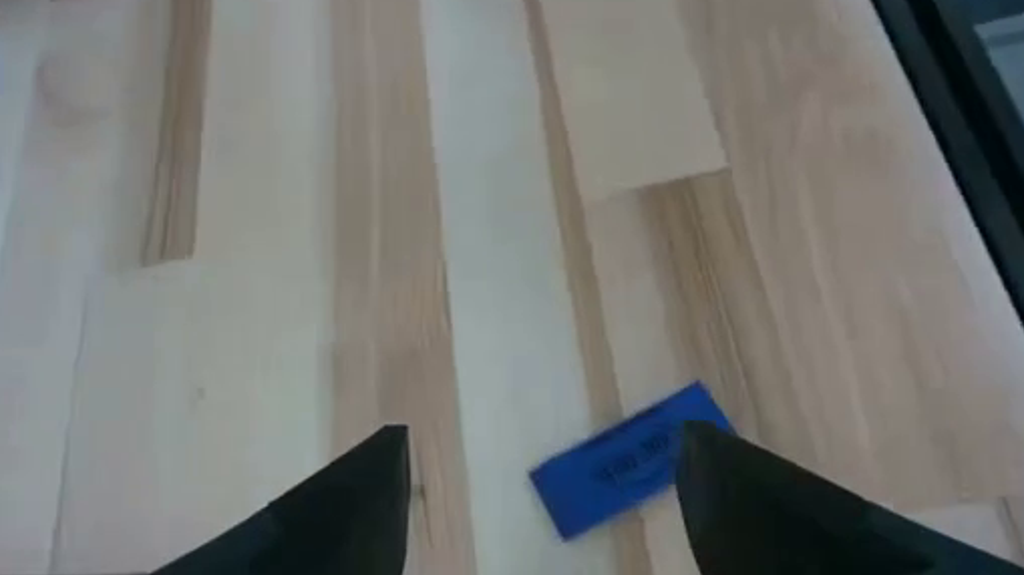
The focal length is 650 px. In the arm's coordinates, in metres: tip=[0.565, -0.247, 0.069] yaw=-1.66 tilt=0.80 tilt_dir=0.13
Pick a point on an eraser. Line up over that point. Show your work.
Eraser: at (630, 463)
Where the gripper would land: (575, 509)
Gap right in the image ≈ 0.014 m
Gap up in the image ≈ 0.011 m
Image right, in the arm's axes = (cos(yaw), sin(yaw)) = (cos(-1.66), sin(-1.66)) = (-0.089, -0.996)
Image up, in the arm's axes = (-sin(yaw), cos(yaw)) = (0.996, -0.089)
Move = gap right × image right + gap up × image up = 0.014 × (-0.089, -0.996) + 0.011 × (0.996, -0.089) = (0.010, -0.015) m
Target = tip + move = (0.565, -0.247) + (0.010, -0.015) = (0.575, -0.262) m
Distance to move = √(0.010² + (-0.015)²) = 0.018 m
Already lined up (within 0.02 m)? 0.018 < 0.02, so yes
